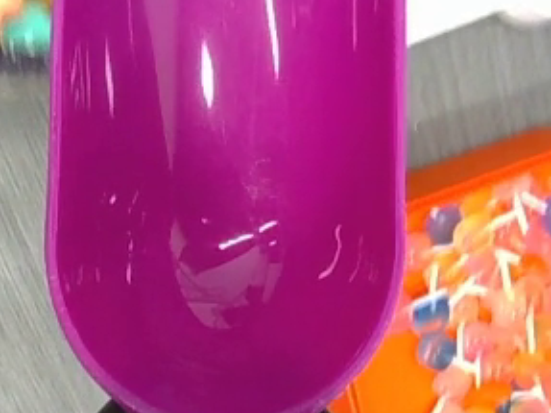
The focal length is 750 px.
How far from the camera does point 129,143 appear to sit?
131 mm

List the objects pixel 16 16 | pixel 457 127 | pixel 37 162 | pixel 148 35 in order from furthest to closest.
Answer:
pixel 457 127, pixel 37 162, pixel 16 16, pixel 148 35

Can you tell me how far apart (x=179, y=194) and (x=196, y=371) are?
0.033 meters

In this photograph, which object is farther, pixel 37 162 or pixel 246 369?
pixel 37 162

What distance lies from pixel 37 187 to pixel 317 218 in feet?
0.726

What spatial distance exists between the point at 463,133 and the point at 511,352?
12.6 centimetres

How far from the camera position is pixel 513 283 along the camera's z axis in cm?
41.6

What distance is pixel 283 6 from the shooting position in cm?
13.0

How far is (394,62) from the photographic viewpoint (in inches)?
4.84

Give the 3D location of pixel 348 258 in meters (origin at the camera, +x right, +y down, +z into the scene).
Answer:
(0.012, 0.009, 0.127)

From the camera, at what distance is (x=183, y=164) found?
134 millimetres

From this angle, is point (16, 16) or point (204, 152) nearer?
point (204, 152)

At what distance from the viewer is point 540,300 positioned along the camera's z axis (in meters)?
0.423

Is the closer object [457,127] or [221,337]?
[221,337]

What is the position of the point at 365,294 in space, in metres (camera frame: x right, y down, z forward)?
(0.014, 0.014, 0.120)

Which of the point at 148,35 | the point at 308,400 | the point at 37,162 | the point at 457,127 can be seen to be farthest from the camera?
the point at 457,127

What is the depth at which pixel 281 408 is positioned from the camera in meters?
0.109

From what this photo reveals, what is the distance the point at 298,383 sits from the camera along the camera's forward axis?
0.373 ft

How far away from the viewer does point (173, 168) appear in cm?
13.4

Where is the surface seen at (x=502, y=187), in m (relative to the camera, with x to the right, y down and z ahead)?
(0.117, -0.009, 0.401)

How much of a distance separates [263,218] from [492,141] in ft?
0.998

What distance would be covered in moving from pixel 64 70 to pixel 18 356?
0.241m
